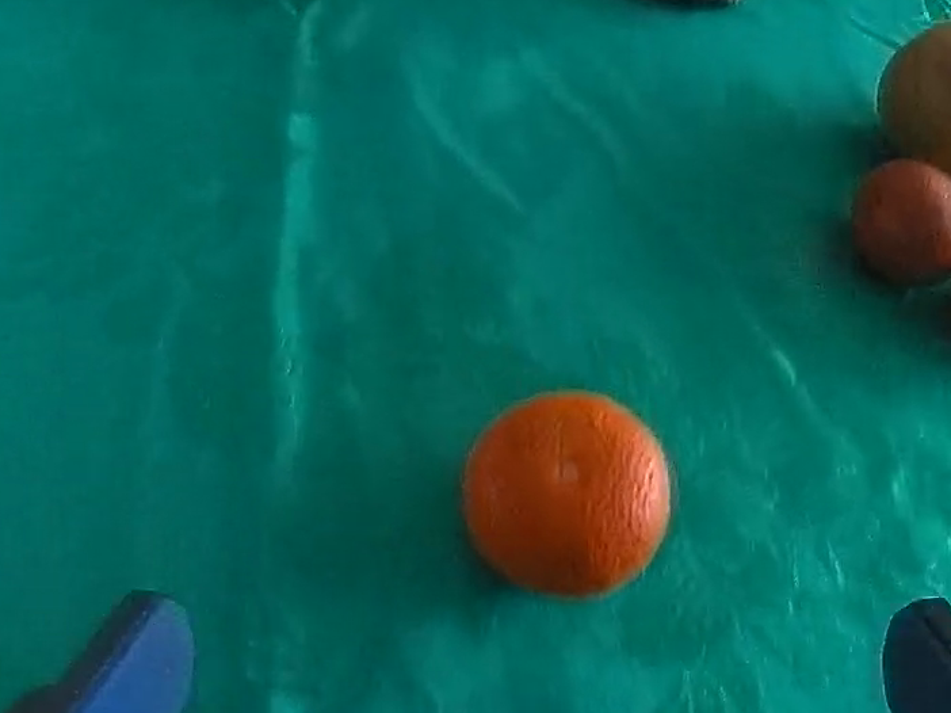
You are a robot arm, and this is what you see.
Do you know how wide the orange located at (x=565, y=494) is in inches?
1.4
What is the distance between the camera and the orange located at (x=565, y=494) in inches?
5.2
In three-dimensional space, how far apart are the orange located at (x=565, y=494) and the green tablecloth located at (x=407, y=222) in inches?
3.3
What's the camera's distance to the green tablecloth located at (x=407, y=222) in inches?
7.4
